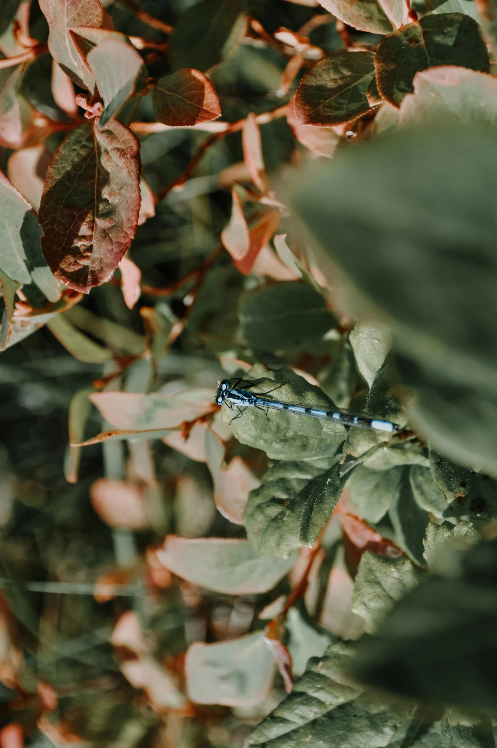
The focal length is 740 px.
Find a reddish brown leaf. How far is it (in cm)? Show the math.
Location: (91, 204)
Edges: (76, 289), (110, 120)
Apparent span = √((110 − 76)² + (289 − 120)²) = 172 px
Real span ≈ 3.1 cm
Distance from the camera = focal length × real span / apparent span = 740 × 3.1 / 172 = 13.3 cm
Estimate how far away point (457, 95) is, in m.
0.112
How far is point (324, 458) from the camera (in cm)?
13.7
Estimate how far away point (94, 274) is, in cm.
13.1
